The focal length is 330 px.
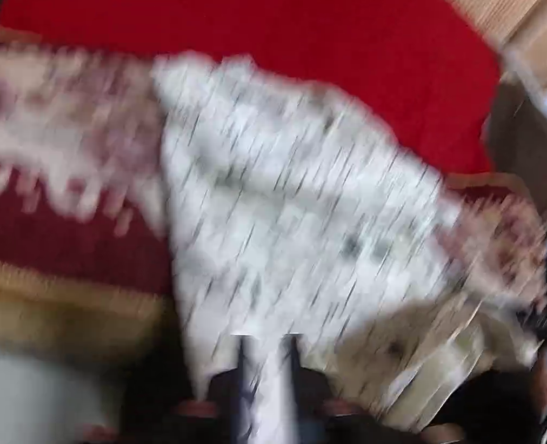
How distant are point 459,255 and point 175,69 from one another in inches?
22.40

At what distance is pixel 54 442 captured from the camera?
0.39 m

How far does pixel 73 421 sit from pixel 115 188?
447mm

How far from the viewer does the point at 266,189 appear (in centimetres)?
34.2

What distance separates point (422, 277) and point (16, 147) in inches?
20.92

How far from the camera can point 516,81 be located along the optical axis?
38.88 inches

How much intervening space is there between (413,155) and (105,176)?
28.35 inches

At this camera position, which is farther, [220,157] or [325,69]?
[325,69]

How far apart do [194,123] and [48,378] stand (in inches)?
20.18

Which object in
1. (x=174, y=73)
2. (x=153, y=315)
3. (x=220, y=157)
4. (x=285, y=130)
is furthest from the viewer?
(x=285, y=130)

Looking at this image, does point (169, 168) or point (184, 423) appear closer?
point (184, 423)

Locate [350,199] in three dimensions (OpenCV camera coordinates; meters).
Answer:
(0.087, -0.027, 0.371)

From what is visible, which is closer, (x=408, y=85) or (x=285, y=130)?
(x=285, y=130)

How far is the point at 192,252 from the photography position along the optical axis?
9.94 inches

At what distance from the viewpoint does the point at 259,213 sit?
35.9 centimetres

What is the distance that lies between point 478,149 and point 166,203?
39.02 inches

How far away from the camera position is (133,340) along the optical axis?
311 mm

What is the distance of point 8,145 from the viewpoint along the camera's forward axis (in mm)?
278

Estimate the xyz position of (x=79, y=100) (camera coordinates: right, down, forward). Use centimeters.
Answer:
(-26.0, -17.3, 37.6)

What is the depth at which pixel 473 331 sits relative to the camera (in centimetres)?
27.6

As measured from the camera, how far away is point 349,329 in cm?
33.9

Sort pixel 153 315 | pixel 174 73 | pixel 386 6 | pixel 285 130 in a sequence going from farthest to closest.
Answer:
pixel 386 6 → pixel 285 130 → pixel 174 73 → pixel 153 315

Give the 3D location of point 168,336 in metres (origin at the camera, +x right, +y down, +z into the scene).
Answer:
(-0.110, 0.118, 0.319)
